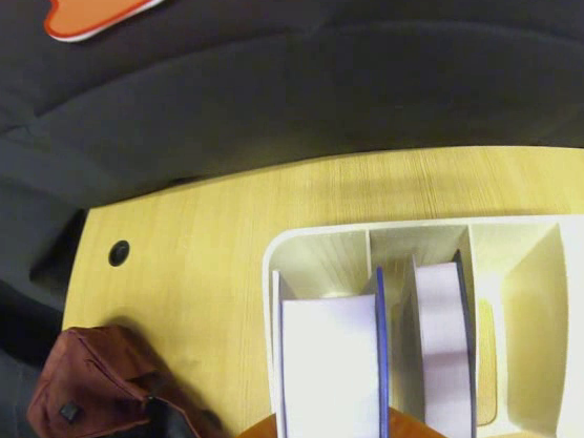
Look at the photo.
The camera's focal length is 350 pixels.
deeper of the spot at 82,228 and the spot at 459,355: spot at 82,228
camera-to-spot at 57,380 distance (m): 0.376
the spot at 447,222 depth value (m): 0.242
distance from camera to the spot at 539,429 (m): 0.188
